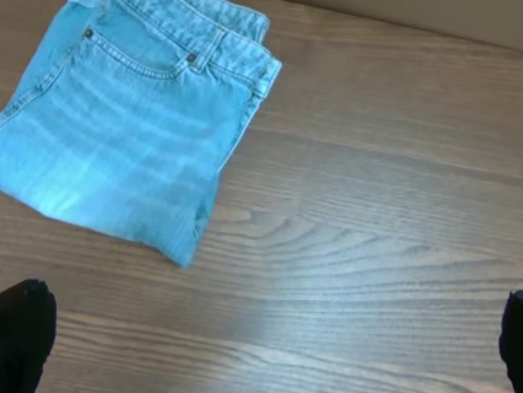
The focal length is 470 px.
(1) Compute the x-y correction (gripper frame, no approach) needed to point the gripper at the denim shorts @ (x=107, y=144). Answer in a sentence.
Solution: Go 16.7 cm left and 13.0 cm down.
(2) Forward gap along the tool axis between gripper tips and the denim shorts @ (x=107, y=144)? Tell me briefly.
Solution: About 33.4 cm along the axis.
